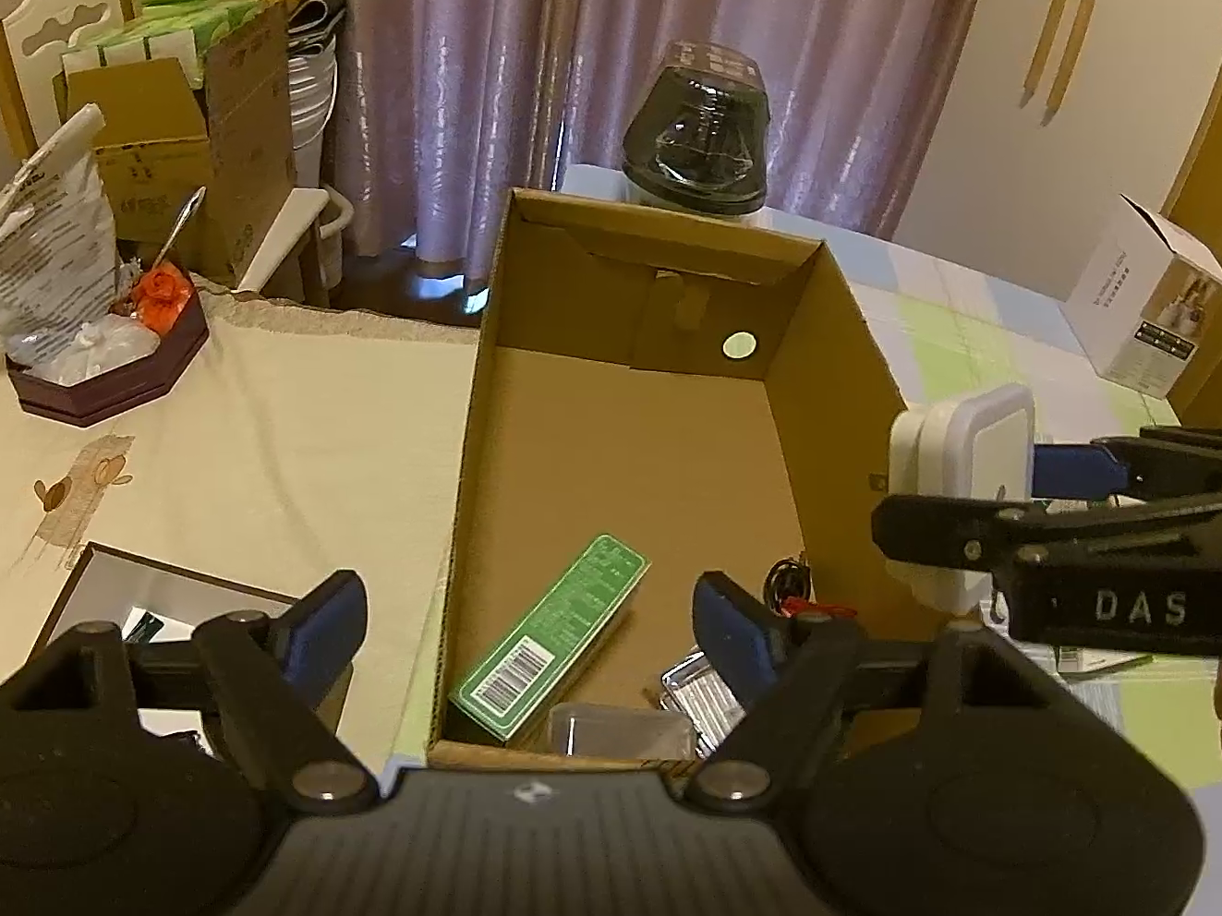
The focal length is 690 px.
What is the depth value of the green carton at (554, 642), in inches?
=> 11.2
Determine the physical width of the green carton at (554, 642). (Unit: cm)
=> 3.1
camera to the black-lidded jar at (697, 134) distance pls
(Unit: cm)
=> 50.2
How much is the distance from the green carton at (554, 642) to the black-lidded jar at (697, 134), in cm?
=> 40.5
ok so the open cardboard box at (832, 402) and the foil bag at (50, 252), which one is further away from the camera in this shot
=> foil bag
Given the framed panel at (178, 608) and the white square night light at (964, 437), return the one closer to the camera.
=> white square night light
